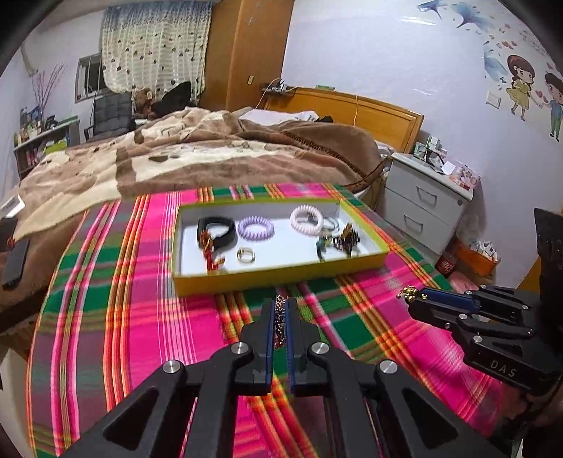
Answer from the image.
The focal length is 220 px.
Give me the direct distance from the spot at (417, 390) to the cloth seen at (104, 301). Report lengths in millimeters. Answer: 281 millimeters
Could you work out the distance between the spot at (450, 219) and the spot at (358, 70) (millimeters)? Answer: 1253 millimeters
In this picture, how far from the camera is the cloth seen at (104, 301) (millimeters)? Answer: 180 millimeters
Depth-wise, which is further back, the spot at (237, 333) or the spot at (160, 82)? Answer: the spot at (160, 82)
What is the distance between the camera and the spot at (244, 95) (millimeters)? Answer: 1787 millimeters
